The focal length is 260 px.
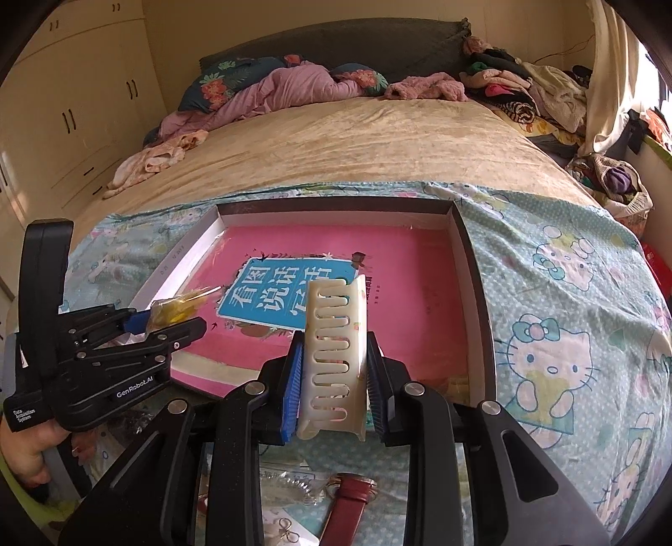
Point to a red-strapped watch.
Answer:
(348,500)

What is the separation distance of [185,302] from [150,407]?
104 millimetres

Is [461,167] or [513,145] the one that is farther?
[513,145]

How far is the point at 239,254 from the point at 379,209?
0.547 ft

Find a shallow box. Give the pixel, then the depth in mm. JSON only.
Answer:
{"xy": [474, 269], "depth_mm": 180}

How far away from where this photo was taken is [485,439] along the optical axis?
0.051m

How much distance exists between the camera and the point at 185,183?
0.529 m

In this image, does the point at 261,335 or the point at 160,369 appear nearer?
the point at 160,369

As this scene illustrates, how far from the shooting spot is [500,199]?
30.5cm

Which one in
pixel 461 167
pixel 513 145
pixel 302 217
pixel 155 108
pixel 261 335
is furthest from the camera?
pixel 155 108

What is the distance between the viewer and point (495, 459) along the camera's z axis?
1.62 inches

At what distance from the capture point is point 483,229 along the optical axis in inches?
10.42

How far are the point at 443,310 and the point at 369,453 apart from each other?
4.91 inches

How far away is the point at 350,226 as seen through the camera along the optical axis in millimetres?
291

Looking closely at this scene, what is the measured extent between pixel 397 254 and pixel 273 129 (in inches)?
31.31

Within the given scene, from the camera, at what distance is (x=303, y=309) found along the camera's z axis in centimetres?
21.5

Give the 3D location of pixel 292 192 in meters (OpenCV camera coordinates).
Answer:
(-0.062, -0.128, 0.376)

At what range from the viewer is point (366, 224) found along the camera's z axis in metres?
0.288

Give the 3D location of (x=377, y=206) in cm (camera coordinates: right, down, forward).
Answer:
(4.8, -7.6, 27.4)
